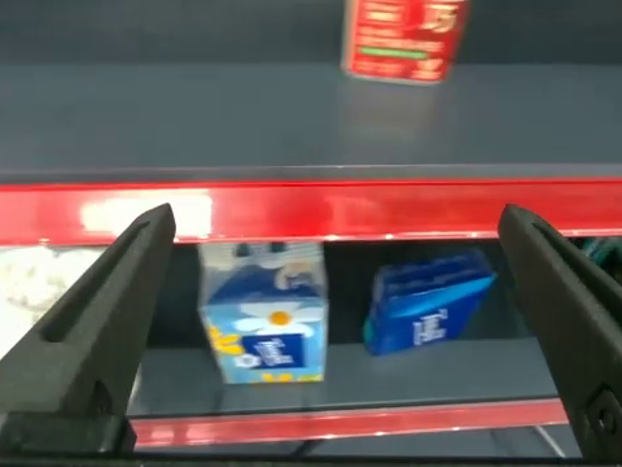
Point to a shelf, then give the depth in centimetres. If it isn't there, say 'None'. (316, 206), 26.8 cm
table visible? No
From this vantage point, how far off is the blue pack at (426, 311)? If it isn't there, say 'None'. About 51.9 cm
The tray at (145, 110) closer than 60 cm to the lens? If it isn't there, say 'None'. None
